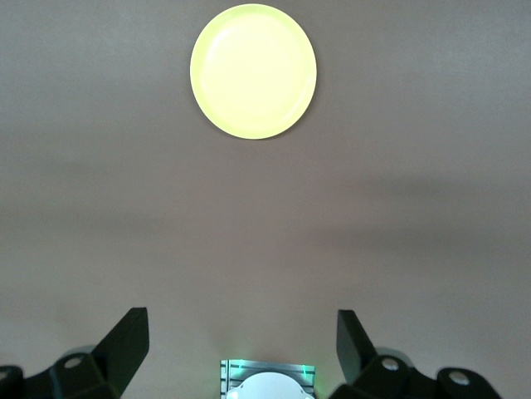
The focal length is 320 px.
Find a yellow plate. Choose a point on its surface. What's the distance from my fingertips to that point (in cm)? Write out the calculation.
Where the fingertips would meet: pixel (246, 317), depth ≈ 16.4 cm
Yellow plate: pixel (253, 68), depth ≈ 47.8 cm
Forward = object depth − fingertip depth = 47.8 − 16.4 = 31.4 cm
Right of the fingertips ≈ -1.0 cm
Down from the fingertips ≈ -25.7 cm
Distance = √(forward² + right² + down²) = √(31.4² + (-1.0)² + (-25.7)²) = 40.6 cm
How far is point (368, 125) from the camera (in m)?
0.497
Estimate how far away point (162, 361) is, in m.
0.656
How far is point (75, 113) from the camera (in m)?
0.515
